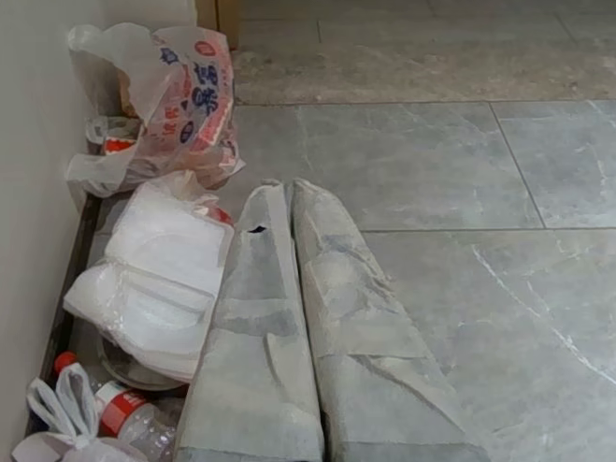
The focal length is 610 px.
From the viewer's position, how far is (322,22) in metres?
1.542

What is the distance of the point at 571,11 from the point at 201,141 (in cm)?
110.0

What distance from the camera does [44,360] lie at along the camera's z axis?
79.6 centimetres

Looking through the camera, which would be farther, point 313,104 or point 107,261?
point 313,104

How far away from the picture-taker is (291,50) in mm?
1445

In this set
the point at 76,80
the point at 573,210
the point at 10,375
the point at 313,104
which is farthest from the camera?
the point at 313,104

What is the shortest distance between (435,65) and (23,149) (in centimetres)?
97.7

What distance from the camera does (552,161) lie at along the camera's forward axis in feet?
3.948

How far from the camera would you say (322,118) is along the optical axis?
1269mm

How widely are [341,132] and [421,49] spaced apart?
0.380 m

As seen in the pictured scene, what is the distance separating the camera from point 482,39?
1.503m

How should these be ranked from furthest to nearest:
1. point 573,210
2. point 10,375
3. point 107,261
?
point 573,210 > point 107,261 > point 10,375

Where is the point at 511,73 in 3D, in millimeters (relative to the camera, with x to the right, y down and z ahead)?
(443, -348, 1409)

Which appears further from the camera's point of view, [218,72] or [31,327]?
[218,72]

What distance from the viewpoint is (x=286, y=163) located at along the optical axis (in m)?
1.166

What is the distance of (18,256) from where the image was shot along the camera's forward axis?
71.3cm

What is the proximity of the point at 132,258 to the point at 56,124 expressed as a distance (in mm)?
244

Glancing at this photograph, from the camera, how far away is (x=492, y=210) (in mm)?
1104

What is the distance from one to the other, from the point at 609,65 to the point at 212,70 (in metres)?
0.920

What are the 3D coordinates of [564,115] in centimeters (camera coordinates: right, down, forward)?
(51.2, -23.4, 130.4)

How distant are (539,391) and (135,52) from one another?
0.796m

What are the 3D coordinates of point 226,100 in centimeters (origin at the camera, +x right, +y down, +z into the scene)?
(-14.7, -23.0, 107.0)

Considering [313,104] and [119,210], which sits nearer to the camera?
[119,210]
